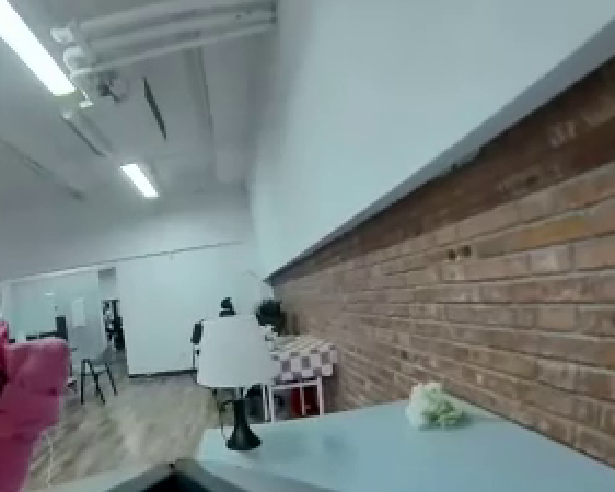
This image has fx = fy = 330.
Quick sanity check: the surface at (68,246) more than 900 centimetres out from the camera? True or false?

false

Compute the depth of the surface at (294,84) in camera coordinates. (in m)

approx. 1.773 metres

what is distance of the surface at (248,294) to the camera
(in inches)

approx. 186.0 inches

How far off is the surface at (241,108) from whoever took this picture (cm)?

approx. 319.6 centimetres

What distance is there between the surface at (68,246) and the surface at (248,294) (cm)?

approx. 285.8 centimetres

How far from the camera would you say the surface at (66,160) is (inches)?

approx. 131.4 inches

